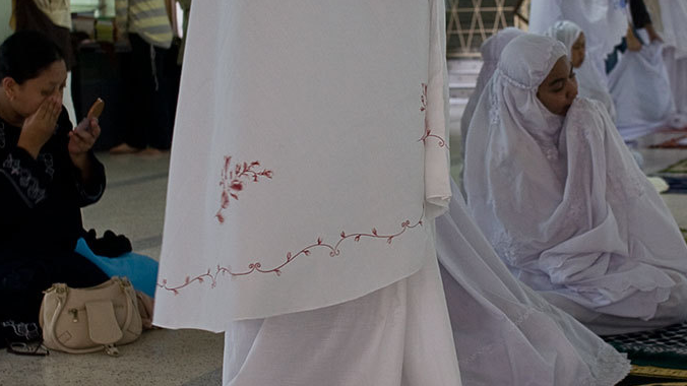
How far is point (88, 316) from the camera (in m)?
3.24
